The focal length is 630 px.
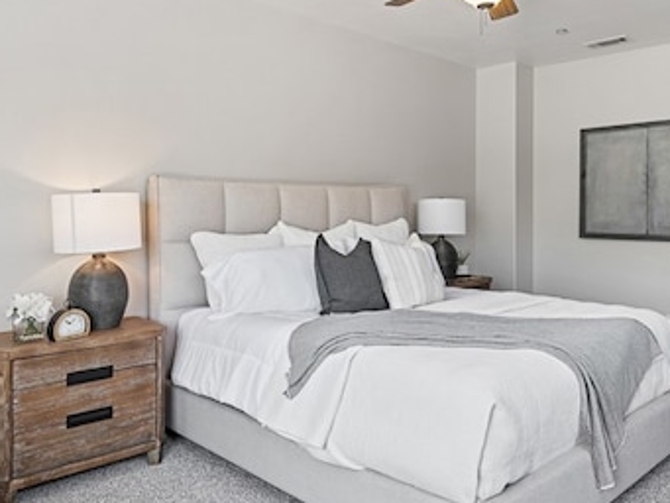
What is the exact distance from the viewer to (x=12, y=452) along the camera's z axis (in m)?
2.75

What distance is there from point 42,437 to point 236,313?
3.32 feet

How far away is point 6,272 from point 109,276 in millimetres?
479

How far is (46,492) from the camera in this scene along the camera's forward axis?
114 inches

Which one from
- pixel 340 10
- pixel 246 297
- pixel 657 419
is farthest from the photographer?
pixel 340 10

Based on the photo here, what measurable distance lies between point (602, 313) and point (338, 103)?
242cm

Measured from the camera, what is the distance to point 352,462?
7.46ft

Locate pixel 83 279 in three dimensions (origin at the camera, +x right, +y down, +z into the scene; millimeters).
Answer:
(-1209, 137, 3139)

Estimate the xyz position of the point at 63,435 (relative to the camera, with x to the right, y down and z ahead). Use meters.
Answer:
(-1.20, 0.82, 2.89)

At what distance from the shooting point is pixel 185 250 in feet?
11.8

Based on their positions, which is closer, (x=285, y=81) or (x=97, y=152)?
(x=97, y=152)

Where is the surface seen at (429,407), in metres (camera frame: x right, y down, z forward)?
(0.31, 0.51, 2.04)

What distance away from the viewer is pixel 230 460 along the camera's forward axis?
3025 millimetres

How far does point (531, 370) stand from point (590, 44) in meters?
3.59

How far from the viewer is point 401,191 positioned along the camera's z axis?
4768 mm

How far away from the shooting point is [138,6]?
3524 mm

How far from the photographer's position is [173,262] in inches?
140

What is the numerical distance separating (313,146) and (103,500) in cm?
256

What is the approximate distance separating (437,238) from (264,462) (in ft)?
8.80

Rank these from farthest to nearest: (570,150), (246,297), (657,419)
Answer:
1. (570,150)
2. (246,297)
3. (657,419)

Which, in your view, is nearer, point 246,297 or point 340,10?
point 246,297

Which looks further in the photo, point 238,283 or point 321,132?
point 321,132

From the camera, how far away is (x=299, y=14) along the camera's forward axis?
4238mm
